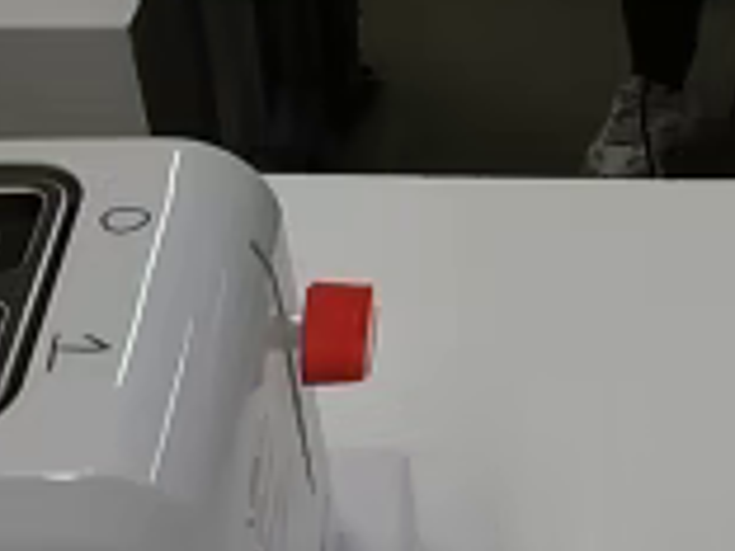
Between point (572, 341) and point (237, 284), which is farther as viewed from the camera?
point (572, 341)

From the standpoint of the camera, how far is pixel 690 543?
0.58 meters

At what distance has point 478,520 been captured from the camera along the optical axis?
593 millimetres

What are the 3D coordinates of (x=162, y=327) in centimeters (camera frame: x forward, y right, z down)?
(35.0, -5.0, 1.3)

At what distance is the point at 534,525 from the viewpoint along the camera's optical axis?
0.59 metres

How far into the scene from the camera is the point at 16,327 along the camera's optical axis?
0.35 meters

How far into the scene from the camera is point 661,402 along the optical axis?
64.0cm

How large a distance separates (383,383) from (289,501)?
243mm

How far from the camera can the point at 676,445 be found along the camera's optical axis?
620 millimetres

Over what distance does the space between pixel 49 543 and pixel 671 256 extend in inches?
18.07

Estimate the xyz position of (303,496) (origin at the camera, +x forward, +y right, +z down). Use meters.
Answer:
(0.444, -0.020, 0.069)

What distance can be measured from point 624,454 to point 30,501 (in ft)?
1.16

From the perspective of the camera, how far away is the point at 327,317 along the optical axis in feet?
1.33

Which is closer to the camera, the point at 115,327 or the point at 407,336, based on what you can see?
the point at 115,327

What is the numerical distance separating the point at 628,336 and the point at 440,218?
13.0 cm

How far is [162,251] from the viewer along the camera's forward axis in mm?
370

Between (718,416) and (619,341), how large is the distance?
63 mm

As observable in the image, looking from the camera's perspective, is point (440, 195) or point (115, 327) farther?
point (440, 195)

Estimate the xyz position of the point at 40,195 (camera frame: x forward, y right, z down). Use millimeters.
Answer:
(393, -90, -22)

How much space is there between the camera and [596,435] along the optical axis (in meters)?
0.63

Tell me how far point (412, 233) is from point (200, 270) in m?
0.38
